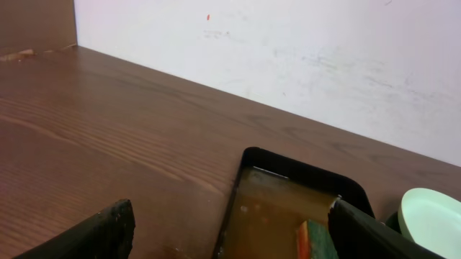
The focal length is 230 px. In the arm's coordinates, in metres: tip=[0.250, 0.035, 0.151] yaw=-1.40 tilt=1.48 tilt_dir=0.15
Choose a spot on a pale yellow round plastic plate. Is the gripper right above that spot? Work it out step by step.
Pale yellow round plastic plate: at (429, 209)
Going straight down, the gripper lands: below the image
Gap right in the image ≈ 0.359 m
Gap up in the image ≈ 0.183 m
Image right, in the arm's axes = (cos(yaw), sin(yaw)) = (cos(-1.40), sin(-1.40)) = (0.170, -0.985)
Image up, in the arm's axes = (-sin(yaw), cos(yaw)) = (0.985, 0.170)
Move = gap right × image right + gap up × image up = 0.359 × (0.170, -0.985) + 0.183 × (0.985, 0.170) = (0.241, -0.323) m
Target = tip + move = (0.250, 0.035) + (0.241, -0.323) = (0.491, -0.288) m
Distance to move = √(0.241² + (-0.323)²) = 0.403 m
Lined up (within 0.02 m)? 0.403 ≥ 0.02, so no
